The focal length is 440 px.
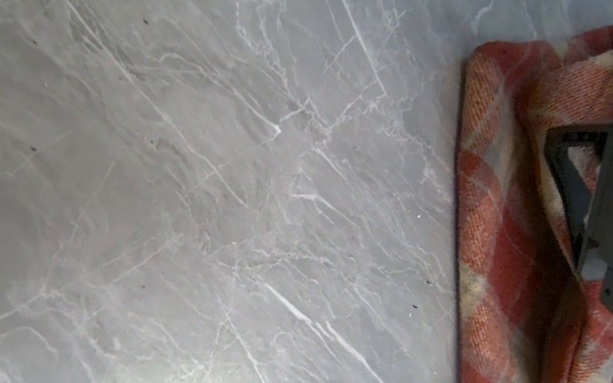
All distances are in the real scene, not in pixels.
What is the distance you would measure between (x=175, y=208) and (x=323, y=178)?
7.7cm

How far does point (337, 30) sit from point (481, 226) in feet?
0.43

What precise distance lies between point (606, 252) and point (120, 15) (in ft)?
0.69

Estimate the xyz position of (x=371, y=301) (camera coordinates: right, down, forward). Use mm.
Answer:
(33, 56, 238)

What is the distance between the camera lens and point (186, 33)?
18.4 centimetres

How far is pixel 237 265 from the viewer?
0.19 metres

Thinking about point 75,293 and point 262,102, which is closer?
point 75,293

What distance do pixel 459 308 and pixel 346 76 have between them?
149 mm

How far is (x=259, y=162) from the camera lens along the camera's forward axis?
7.91 inches

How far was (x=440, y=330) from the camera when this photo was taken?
0.885ft

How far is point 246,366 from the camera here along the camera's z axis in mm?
191

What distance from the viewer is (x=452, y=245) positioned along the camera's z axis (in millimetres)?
277

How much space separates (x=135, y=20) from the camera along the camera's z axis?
17.3 cm

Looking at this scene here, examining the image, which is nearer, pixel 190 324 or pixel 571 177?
pixel 190 324

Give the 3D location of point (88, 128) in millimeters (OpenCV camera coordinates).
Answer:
(-82, -22, 159)

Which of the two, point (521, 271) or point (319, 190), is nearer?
point (319, 190)

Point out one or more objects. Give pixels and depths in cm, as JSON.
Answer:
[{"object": "plaid skirt", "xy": [574, 350], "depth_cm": 25.5}]

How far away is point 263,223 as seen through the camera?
200 millimetres
